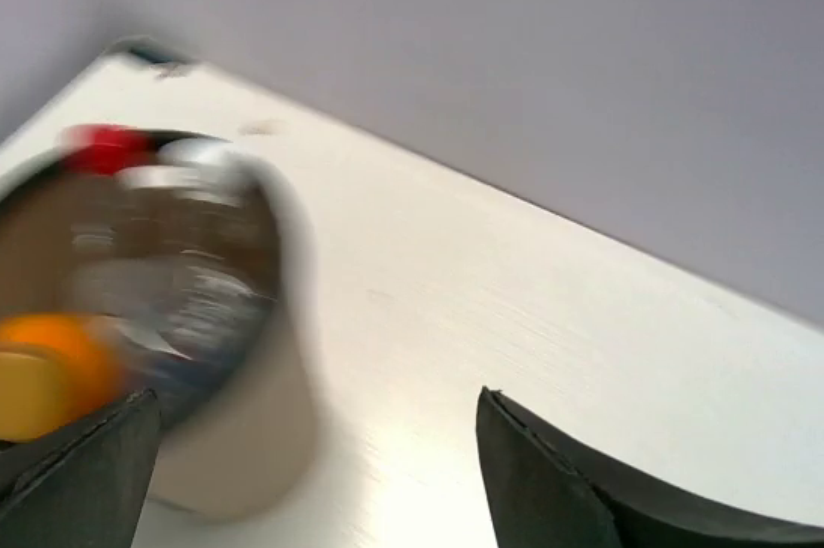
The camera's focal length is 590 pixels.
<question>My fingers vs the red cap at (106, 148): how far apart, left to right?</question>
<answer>Left 10.8 centimeters</answer>
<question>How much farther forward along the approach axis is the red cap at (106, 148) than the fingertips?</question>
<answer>16.6 centimeters</answer>
